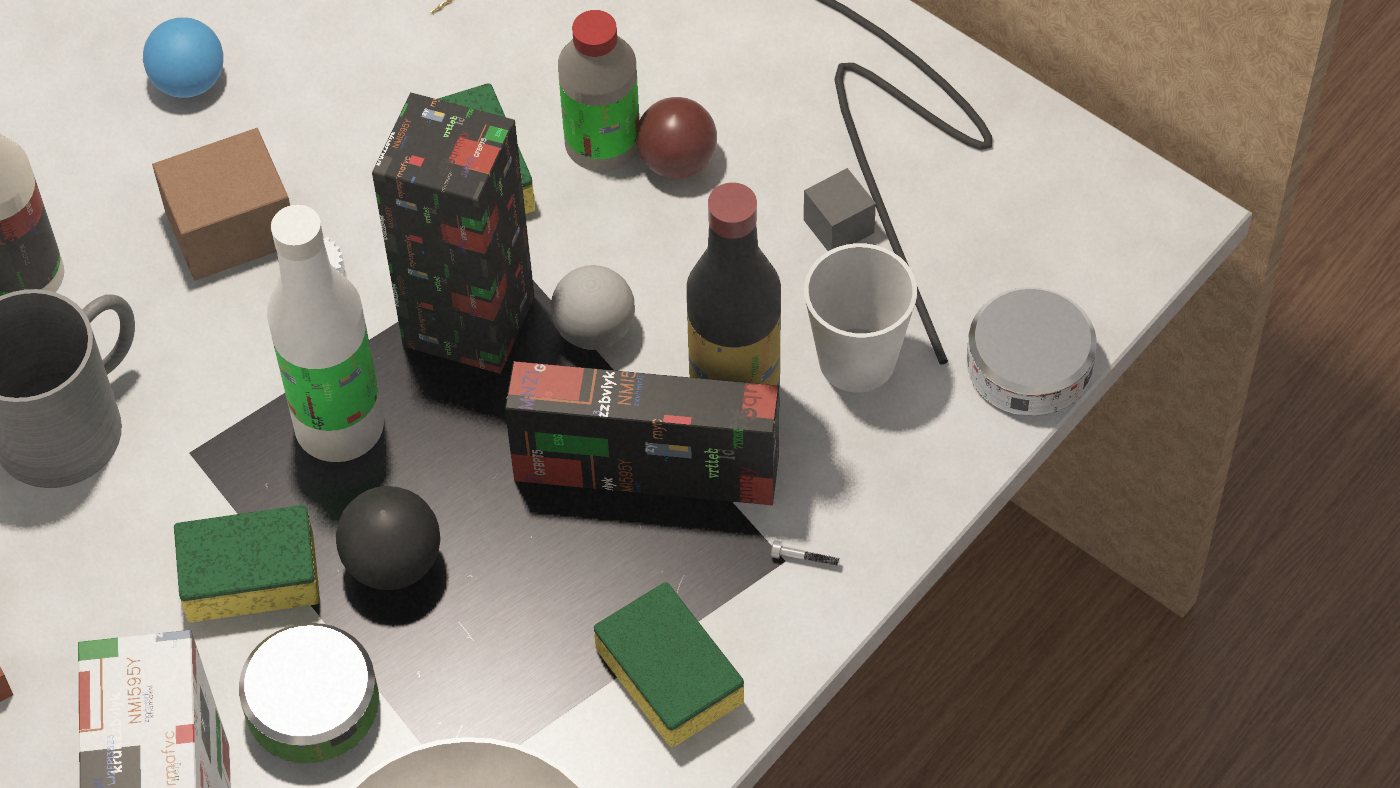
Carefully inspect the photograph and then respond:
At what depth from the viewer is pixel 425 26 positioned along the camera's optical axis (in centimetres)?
228.8

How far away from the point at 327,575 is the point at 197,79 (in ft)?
1.303

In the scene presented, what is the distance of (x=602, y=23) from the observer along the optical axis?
2.124 m

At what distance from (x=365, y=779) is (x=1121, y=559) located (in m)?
0.987

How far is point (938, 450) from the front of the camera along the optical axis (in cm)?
209.1

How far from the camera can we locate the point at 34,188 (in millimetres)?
2089

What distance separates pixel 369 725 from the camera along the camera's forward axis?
6.499 feet

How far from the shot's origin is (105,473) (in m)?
2.093

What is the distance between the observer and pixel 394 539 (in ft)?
6.534

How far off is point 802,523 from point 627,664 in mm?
166

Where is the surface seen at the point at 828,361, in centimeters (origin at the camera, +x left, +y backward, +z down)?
(-8.5, -209.0, -2.2)

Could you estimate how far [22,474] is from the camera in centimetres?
207.9

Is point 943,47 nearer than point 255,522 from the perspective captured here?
No

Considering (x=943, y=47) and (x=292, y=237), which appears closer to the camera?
(x=292, y=237)

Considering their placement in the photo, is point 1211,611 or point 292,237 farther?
point 1211,611

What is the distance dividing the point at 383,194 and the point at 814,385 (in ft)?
1.079

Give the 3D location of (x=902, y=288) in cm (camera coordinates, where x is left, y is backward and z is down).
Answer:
(-13.3, -208.0, -6.9)

